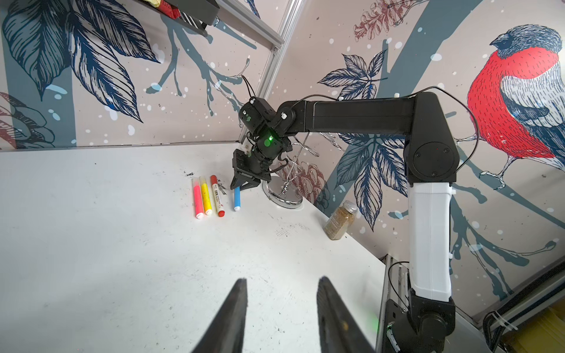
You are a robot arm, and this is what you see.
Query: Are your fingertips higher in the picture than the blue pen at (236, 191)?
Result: No
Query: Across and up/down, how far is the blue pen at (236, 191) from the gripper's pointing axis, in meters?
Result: Left by 0.118 meters / down by 0.191 meters
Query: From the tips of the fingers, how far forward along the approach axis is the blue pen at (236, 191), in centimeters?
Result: About 38.3 centimeters
